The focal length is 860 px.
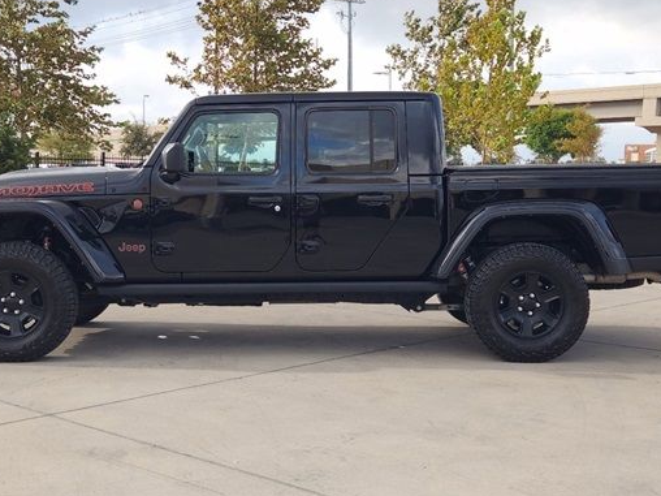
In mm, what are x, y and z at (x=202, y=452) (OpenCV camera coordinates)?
(-655, 1043, 4359)

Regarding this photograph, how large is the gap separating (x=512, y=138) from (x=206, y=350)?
17.3 meters

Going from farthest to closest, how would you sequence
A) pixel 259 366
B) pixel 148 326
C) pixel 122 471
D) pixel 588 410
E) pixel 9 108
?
pixel 9 108 → pixel 148 326 → pixel 259 366 → pixel 588 410 → pixel 122 471

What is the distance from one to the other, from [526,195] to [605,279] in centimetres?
95

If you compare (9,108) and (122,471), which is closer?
(122,471)

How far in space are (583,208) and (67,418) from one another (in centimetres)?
391

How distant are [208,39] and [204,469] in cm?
2281

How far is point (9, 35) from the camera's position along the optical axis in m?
26.0

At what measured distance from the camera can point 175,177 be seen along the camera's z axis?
6445 millimetres

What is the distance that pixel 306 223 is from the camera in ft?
21.2

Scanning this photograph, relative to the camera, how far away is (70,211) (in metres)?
6.37

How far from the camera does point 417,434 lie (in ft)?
15.5

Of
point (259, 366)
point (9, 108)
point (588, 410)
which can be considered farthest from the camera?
point (9, 108)

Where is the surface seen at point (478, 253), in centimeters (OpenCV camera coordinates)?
(118, 4, 686)

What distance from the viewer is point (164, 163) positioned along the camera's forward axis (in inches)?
247

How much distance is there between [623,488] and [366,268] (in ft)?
9.80

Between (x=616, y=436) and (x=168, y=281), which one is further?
(x=168, y=281)

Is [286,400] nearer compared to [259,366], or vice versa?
[286,400]

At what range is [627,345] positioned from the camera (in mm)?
7306

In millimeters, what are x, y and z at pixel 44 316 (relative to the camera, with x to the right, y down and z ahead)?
(-2137, 516, 6367)

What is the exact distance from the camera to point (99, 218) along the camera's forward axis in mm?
6444

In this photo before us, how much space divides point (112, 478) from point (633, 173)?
4.37 meters

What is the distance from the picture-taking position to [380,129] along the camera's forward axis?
661cm
